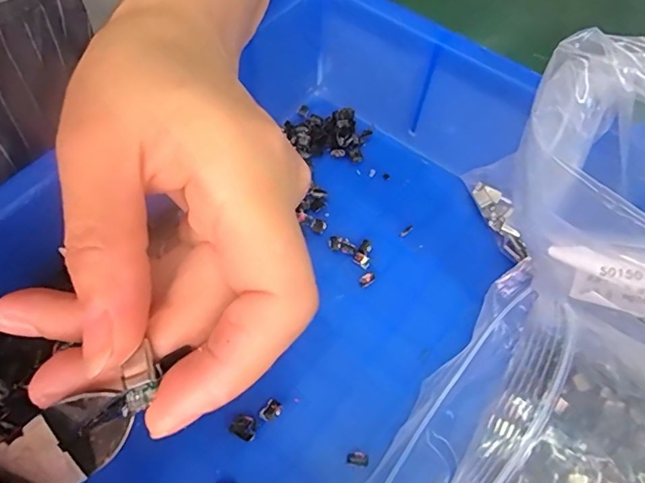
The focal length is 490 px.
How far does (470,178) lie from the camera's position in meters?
0.283

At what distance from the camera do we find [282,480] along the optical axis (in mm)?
205

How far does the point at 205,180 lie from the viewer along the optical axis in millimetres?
110

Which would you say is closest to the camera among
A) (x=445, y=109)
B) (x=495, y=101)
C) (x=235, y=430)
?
(x=235, y=430)

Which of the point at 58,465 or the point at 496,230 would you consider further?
the point at 496,230

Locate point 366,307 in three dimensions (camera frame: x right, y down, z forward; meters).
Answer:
(0.022, 0.033, 0.245)

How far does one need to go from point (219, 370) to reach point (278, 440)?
4.75 inches

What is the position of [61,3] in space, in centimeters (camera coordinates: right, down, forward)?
(-11.5, -10.5, 21.4)

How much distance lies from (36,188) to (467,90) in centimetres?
20.6

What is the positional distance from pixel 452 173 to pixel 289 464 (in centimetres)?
18.3

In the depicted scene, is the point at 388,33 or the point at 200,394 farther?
the point at 388,33

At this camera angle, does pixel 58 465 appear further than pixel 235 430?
No

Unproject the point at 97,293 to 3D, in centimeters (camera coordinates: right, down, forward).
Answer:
(-5.2, 1.2, 11.2)

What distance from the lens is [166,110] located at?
119 millimetres

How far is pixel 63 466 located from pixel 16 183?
0.118 m

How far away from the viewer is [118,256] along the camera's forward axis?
113mm

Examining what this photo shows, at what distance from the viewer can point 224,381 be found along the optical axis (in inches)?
4.17

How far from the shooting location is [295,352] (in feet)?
0.753

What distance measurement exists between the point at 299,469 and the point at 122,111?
0.528 feet

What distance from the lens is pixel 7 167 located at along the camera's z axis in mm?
224

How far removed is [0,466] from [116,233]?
0.204 ft

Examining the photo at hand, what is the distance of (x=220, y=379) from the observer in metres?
0.106

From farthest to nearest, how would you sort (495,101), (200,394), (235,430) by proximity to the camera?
(495,101) > (235,430) > (200,394)
